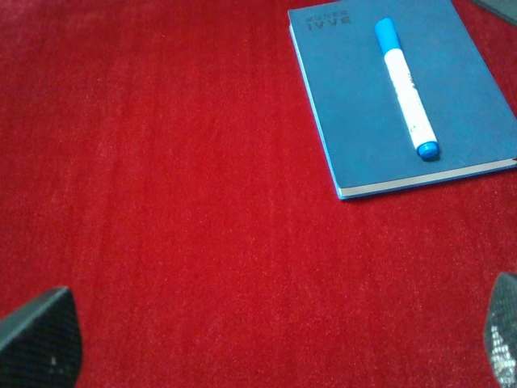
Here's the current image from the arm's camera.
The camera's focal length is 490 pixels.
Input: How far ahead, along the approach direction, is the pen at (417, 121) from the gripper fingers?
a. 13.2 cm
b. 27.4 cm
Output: b
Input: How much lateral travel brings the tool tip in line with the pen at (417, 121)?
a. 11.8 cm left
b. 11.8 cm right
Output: b
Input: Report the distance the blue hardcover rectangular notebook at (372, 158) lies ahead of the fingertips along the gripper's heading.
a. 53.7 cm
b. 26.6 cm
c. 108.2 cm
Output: b
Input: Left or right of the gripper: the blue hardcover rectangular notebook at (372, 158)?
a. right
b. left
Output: a
